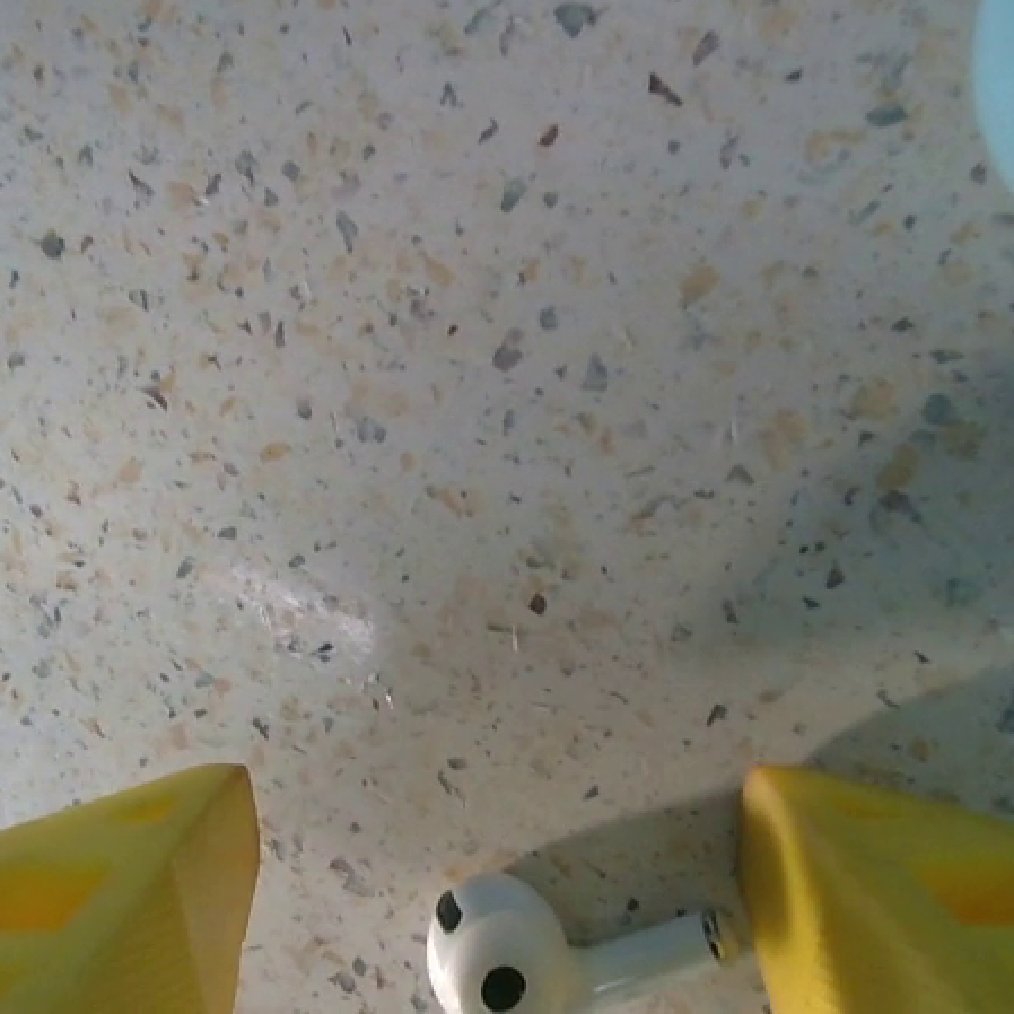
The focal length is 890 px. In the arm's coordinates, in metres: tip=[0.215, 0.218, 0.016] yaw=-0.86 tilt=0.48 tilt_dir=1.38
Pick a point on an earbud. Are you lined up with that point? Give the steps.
Earbud: pixel (497, 951)
Spot straight below the gripper: (519, 778)
Offset right in the image ≈ -0.001 m
Offset up in the image ≈ -0.019 m
Image right, in the arm's axes = (cos(yaw), sin(yaw)) = (cos(-0.86), sin(-0.86)) = (0.652, -0.758)
Image up, in the arm's axes = (-sin(yaw), cos(yaw)) = (0.758, 0.652)
Move = offset right · image right + offset up · image up = -0.001 · (0.652, -0.758) + (-0.019) · (0.758, 0.652) = (-0.015, -0.012) m
Target = tip + move = (0.215, 0.218) + (-0.015, -0.012) = (0.200, 0.206) m
Length of the move = √((-0.015)² + (-0.012)²) = 0.019 m
Lined up (within 0.02 m)? 0.019 < 0.02, so yes
